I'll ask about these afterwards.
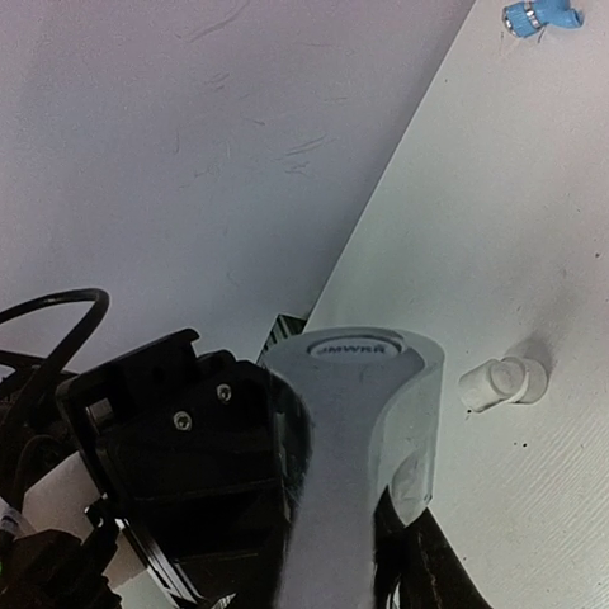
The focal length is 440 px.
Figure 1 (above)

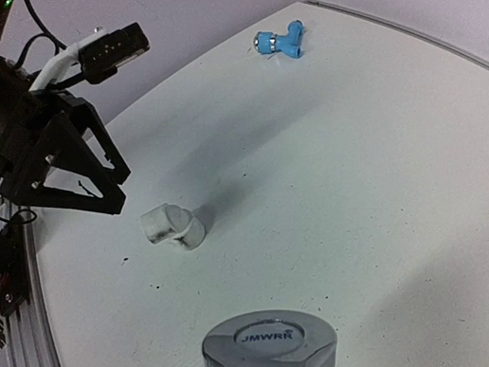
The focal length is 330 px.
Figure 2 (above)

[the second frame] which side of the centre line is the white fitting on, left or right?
left
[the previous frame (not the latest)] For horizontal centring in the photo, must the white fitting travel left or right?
left
